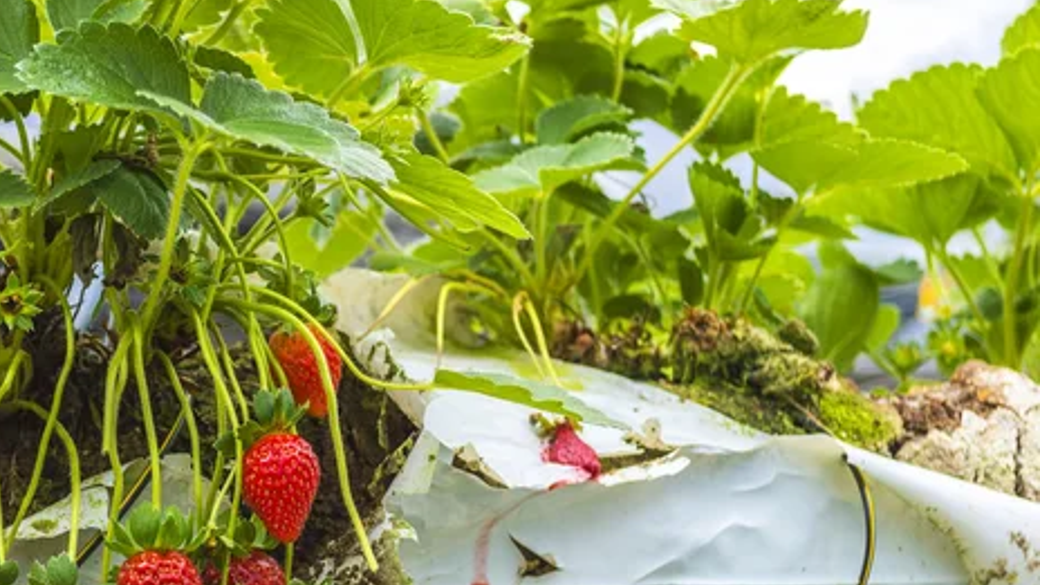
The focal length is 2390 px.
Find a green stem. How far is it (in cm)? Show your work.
Location: (332, 431)
Edges: (299, 319), (375, 570)
Span in the image = sqrt((375 - 299)^2 + (570 - 319)^2) = 262 px
Real span ≈ 9.0 cm
Distance from the camera = focal length * real span / span in the image = 2390 * 9.0 / 262 = 82.1 cm
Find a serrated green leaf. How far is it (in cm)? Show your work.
Location: (765, 25)
Edges: (655, 5), (866, 28)
Span in the image = sqrt((866 - 655)^2 + (28 - 5)^2) = 212 px
Real span ≈ 8.5 cm
Distance from the camera = focal length * real span / span in the image = 2390 * 8.5 / 212 = 95.8 cm
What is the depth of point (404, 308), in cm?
102.5
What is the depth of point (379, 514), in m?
0.85
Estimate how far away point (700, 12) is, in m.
0.96
